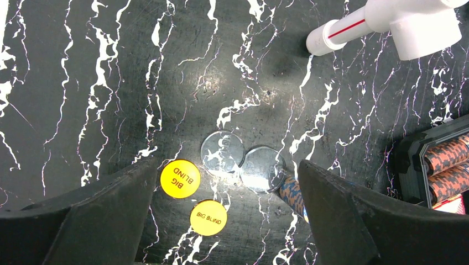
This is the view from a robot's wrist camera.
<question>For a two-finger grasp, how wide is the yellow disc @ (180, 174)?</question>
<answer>4.9cm</answer>
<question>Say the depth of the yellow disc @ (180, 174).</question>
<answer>29.7cm</answer>
